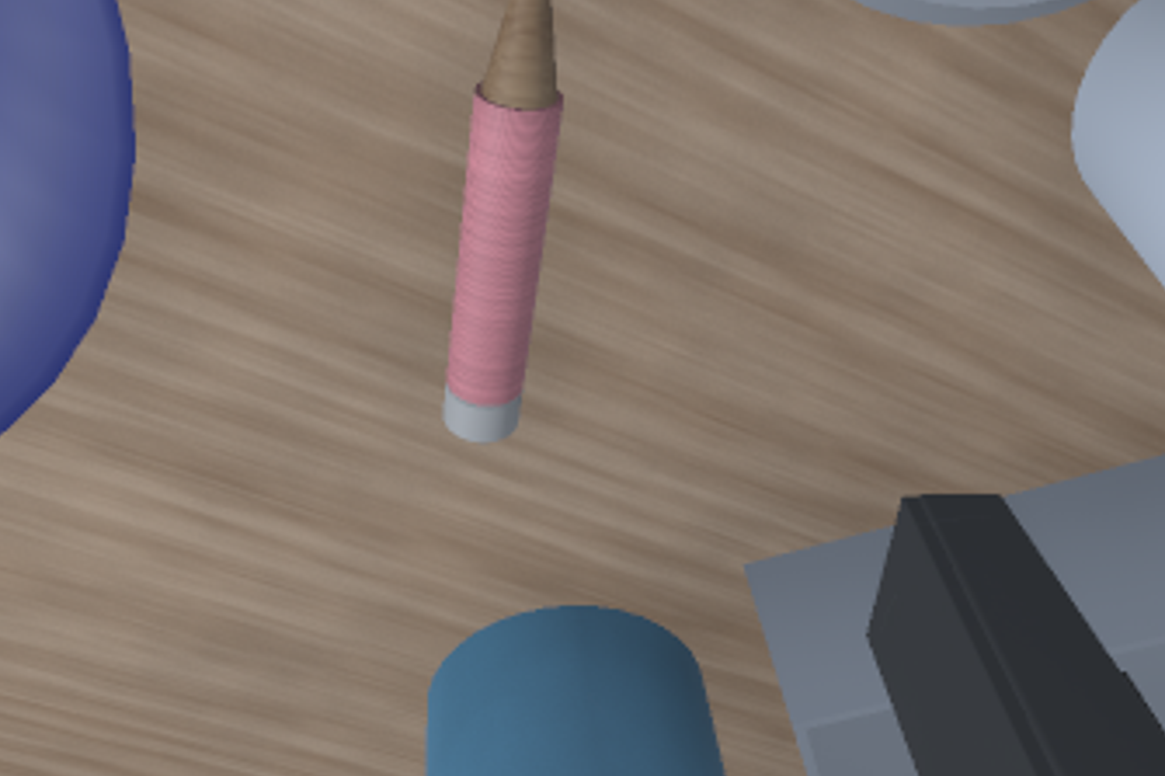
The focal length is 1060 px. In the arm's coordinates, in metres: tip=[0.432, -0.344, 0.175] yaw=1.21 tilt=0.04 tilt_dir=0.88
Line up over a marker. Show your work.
Marker: at (505, 210)
Where the gripper would land: (426, 190)
Offset right in the picture ≈ 0.014 m
Offset up in the picture ≈ 0.004 m
Picture right, in the arm's axes = (cos(yaw), sin(yaw)) = (cos(1.21), sin(1.21)) = (0.353, 0.936)
Picture up, in the arm's axes = (-sin(yaw), cos(yaw)) = (-0.936, 0.353)
Move = offset right × picture right + offset up × picture up = 0.014 × (0.353, 0.936) + 0.004 × (-0.936, 0.353) = (0.001, 0.015) m
New position = tip + move = (0.432, -0.344) + (0.001, 0.015) = (0.433, -0.329) m
Distance to move = √(0.001² + 0.015²) = 0.015 m
Already lined up (within 0.02 m)? 0.015 < 0.02, so yes
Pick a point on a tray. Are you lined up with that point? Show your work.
Tray: at (1138, 582)
Where the gripper would land: (426, 190)
Offset right in the picture ≈ 0.147 m
Offset up in the picture ≈ -0.076 m
Picture right, in the arm's axes = (cos(yaw), sin(yaw)) = (cos(1.21), sin(1.21)) = (0.353, 0.936)
Picture up, in the arm's axes = (-sin(yaw), cos(yaw)) = (-0.936, 0.353)
Move = offset right × picture right + offset up × picture up = 0.147 × (0.353, 0.936) + (-0.076) × (-0.936, 0.353) = (0.123, 0.111) m
New position = tip + move = (0.432, -0.344) + (0.123, 0.111) = (0.555, -0.233) m
Distance to move = √(0.123² + 0.111²) = 0.166 m
Lined up (within 0.02 m)? 0.166 ≥ 0.02, so no
